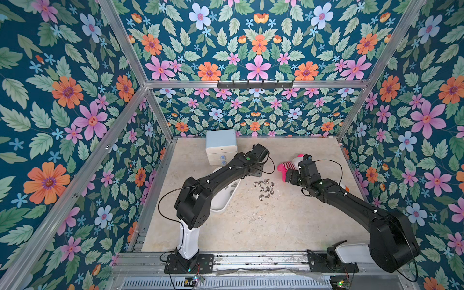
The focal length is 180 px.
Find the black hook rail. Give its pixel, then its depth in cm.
(247, 85), 93.7 cm
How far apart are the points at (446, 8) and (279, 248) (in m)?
1.083
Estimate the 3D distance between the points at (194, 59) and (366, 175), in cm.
111.4
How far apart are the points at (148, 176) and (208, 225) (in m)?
0.473
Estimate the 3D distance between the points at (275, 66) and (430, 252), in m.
1.002
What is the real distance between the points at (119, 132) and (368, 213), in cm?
93.3
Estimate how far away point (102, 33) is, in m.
0.694
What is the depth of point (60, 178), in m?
0.546
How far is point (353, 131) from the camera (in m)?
1.115
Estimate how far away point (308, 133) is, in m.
1.245
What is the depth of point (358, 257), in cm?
55.4
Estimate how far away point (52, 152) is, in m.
0.522
